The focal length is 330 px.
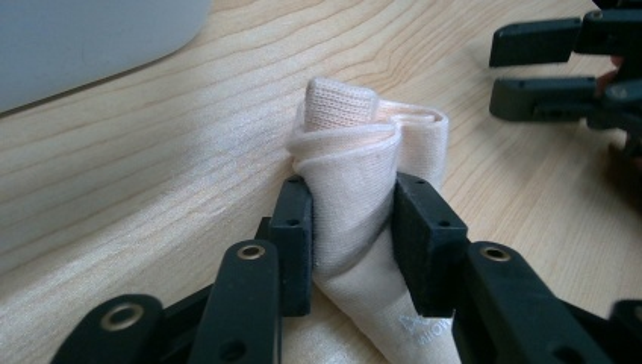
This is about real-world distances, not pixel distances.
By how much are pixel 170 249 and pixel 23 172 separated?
0.140 feet

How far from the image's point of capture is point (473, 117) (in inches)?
6.99

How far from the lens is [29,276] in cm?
7.9

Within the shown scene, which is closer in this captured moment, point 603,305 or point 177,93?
point 177,93

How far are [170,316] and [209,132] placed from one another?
68mm

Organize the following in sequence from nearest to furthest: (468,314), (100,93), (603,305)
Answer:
1. (468,314)
2. (100,93)
3. (603,305)

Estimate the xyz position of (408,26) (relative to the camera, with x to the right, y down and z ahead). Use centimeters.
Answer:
(4.9, -8.9, 18.7)

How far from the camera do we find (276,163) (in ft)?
0.389

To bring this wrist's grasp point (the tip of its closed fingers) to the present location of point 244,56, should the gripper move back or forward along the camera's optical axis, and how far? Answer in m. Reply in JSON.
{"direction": "forward", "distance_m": 0.018}

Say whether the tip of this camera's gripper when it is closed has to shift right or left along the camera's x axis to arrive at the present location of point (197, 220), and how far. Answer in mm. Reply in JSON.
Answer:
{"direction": "left", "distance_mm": 47}

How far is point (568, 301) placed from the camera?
15.1 centimetres

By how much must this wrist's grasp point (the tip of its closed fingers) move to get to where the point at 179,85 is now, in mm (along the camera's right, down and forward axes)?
(-59, -41, 2)

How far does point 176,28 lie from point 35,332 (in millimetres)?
91

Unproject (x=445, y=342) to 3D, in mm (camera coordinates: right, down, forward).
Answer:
(33, 43, 87)

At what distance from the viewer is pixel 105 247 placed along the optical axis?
88 mm

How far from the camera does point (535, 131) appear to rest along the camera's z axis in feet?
0.652

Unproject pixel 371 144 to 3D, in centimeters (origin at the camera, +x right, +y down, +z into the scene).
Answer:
(1.3, -1.0, 8.6)

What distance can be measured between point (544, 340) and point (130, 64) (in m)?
0.125

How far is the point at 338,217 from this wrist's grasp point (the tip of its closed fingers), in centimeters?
2.7

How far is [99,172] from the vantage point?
9.4 cm

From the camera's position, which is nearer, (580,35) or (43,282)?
(43,282)

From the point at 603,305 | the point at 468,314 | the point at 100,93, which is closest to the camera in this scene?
the point at 468,314

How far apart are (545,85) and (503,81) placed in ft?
0.059

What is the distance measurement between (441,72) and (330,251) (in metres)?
0.140

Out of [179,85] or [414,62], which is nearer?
[179,85]

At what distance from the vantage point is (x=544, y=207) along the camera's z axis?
0.173 meters

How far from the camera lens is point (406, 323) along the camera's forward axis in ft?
0.282
